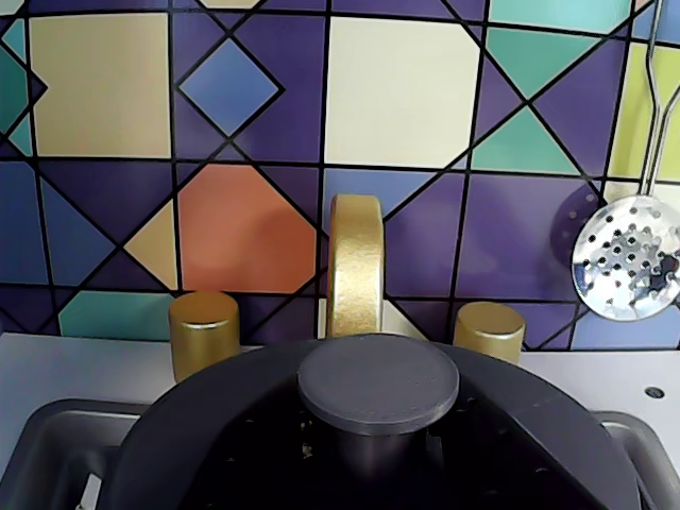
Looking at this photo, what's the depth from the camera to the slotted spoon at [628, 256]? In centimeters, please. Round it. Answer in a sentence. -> The range from the camera to the slotted spoon at [628, 256] is 28 cm.
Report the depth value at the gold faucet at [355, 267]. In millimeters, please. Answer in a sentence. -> In this image, the depth of the gold faucet at [355, 267] is roughly 204 mm.
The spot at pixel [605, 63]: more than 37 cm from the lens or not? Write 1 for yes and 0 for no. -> 0
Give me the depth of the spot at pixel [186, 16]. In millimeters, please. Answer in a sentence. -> The depth of the spot at pixel [186, 16] is 248 mm.
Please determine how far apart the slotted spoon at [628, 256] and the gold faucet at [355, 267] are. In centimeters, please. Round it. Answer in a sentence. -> The gold faucet at [355, 267] lies at a distance from the slotted spoon at [628, 256] of about 13 cm.
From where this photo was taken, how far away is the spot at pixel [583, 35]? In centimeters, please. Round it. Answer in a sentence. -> Seen from the camera, the spot at pixel [583, 35] lies at a depth of 26 cm.
